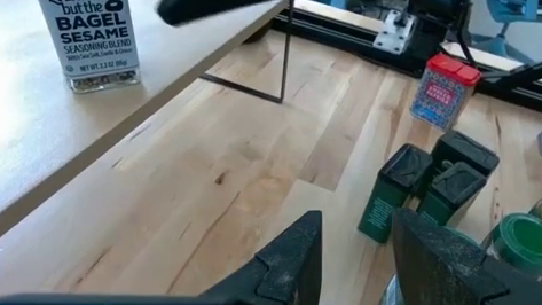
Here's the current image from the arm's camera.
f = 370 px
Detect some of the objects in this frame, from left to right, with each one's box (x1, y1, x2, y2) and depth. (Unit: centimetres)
- green-lidded spice jar: [358, 144, 432, 243], 31.1 cm
- green-lidded spice jar: [416, 130, 500, 198], 35.5 cm
- green-lidded spice jar: [417, 162, 487, 226], 31.0 cm

